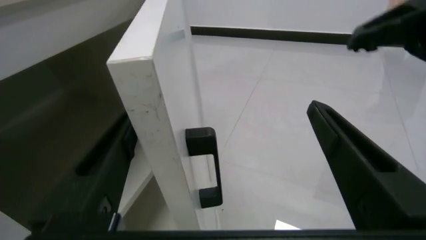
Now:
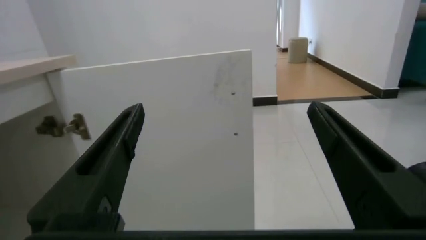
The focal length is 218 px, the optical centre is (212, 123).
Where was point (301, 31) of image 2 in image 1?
out of view
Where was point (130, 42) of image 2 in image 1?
out of view
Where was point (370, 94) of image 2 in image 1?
out of view
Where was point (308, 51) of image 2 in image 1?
out of view
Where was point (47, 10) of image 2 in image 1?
out of view
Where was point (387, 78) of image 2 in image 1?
out of view
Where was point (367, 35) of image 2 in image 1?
out of view
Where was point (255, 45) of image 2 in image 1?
out of view
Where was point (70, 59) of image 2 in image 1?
out of view
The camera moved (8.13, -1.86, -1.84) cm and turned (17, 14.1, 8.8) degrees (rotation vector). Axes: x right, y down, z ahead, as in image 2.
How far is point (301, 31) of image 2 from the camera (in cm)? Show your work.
In image 1: out of view, so can't triangulate
Depth: about 391.2 cm
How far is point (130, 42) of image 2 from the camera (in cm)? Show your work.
In image 1: out of view, so can't triangulate
Depth: about 174.3 cm
